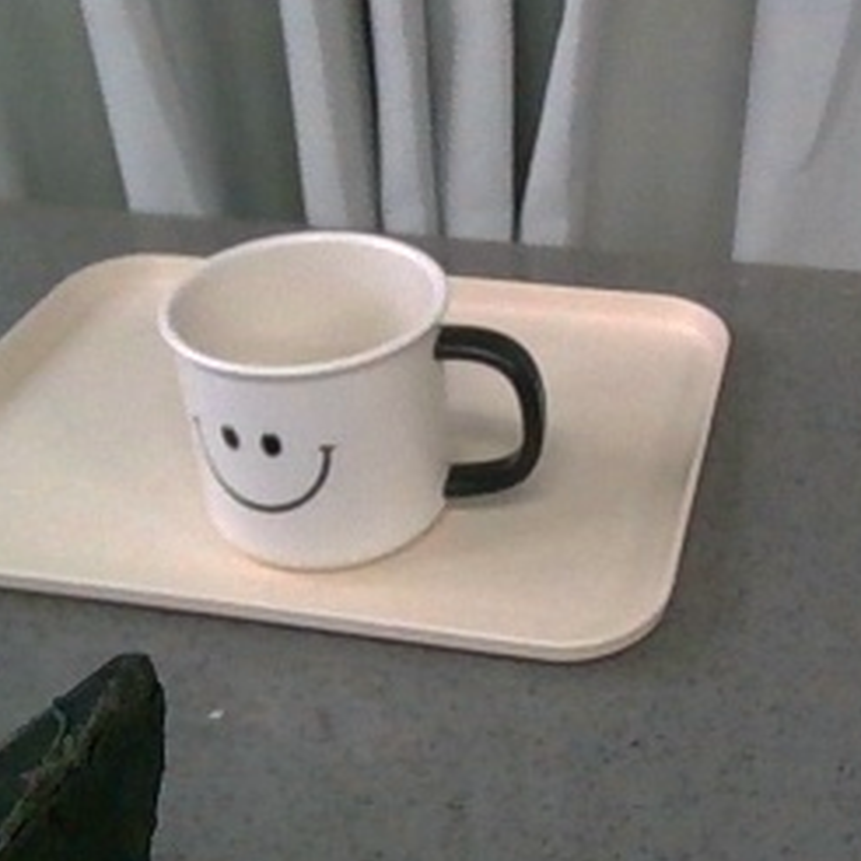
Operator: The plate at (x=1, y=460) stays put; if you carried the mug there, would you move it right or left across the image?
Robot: Left.
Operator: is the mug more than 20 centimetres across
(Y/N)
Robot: N.
